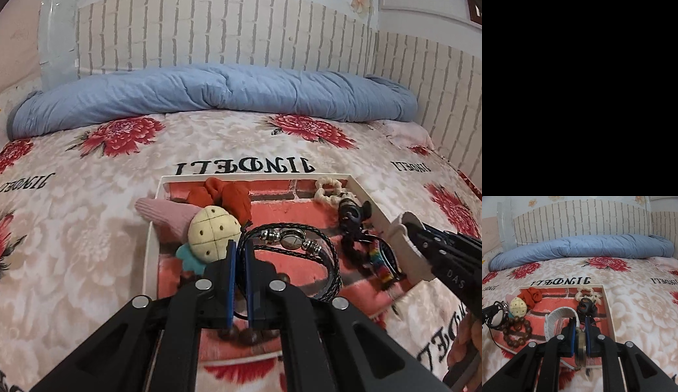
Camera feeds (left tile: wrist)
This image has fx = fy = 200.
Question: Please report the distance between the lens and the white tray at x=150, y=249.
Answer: 18.8 centimeters

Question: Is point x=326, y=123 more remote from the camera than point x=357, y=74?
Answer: no

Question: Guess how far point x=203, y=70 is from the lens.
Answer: 62.7 centimeters

